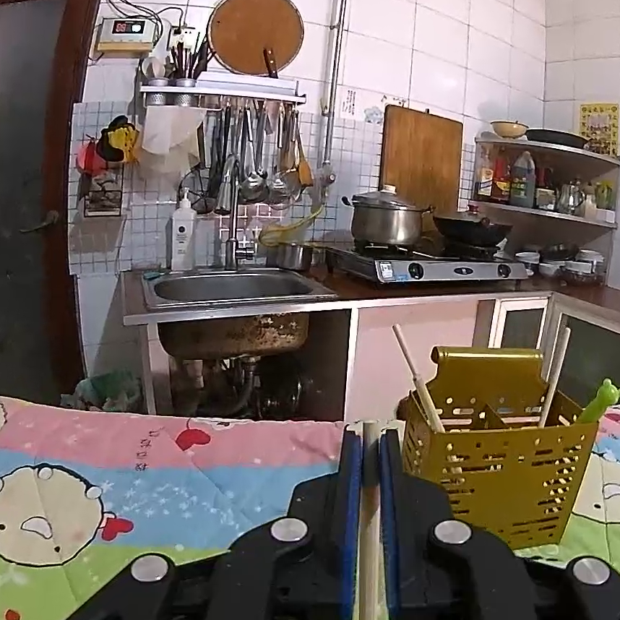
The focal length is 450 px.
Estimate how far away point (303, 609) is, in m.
0.060
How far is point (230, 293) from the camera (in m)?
1.239
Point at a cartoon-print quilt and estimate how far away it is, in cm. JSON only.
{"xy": [26, 506], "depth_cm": 30.7}
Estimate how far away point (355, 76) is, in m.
1.604
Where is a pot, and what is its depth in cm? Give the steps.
Position in the image: (383, 219)
Opposite edges: (350, 227), (428, 207)
Size in the image = √((428 - 350)² + (227 - 207)²) = 81 px
True size ≈ 27.0 cm
Distance = focal length × true size / size in the image = 450 × 27.0 / 81 = 150.0 cm
